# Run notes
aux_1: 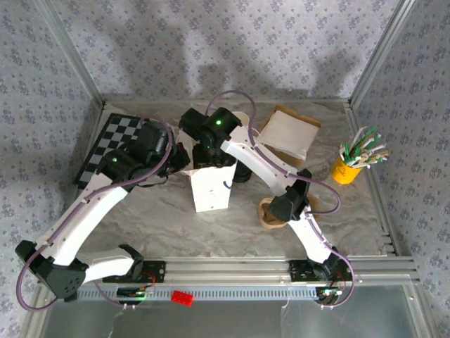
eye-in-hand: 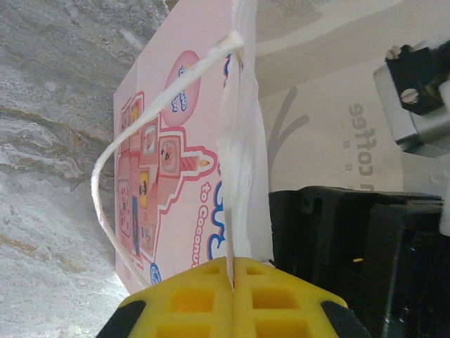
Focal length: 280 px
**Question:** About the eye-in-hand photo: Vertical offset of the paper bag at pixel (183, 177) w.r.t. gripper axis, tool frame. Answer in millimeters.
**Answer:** up: 9

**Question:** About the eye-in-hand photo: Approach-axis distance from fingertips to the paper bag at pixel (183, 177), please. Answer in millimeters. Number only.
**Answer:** 53

